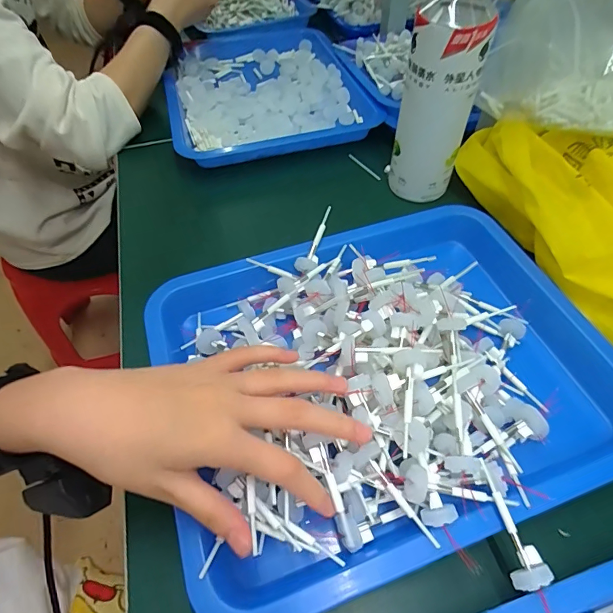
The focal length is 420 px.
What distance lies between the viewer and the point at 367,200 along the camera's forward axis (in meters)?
0.544

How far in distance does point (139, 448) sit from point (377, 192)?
0.430 m

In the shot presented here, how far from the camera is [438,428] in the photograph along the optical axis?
11.25 inches

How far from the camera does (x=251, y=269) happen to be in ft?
1.227

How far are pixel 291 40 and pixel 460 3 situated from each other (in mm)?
426

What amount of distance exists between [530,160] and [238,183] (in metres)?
0.311

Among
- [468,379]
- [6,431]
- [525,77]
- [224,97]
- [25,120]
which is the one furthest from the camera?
[224,97]

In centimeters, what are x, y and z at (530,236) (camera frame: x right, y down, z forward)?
(22.0, -6.9, 41.1)

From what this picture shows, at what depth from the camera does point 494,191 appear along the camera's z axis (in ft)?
1.411

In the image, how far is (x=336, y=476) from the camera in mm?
253

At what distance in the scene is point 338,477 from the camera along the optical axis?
9.96 inches

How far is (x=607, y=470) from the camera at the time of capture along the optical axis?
0.263 m

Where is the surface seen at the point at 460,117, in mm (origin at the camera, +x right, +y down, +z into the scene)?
(145, -178, 395)

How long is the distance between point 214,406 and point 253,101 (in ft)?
1.591

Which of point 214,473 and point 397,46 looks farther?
point 397,46

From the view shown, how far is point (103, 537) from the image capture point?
468mm

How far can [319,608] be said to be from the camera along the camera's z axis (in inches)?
8.75

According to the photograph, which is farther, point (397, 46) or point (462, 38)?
point (397, 46)

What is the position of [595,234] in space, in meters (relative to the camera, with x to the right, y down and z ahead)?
(0.231, -0.057, 0.334)

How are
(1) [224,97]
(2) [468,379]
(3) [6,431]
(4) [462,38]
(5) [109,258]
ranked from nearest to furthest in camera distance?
(3) [6,431] → (2) [468,379] → (4) [462,38] → (1) [224,97] → (5) [109,258]

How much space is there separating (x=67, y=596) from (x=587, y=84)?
67.5 cm

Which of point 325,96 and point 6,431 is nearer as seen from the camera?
point 6,431

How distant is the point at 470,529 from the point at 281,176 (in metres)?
0.398
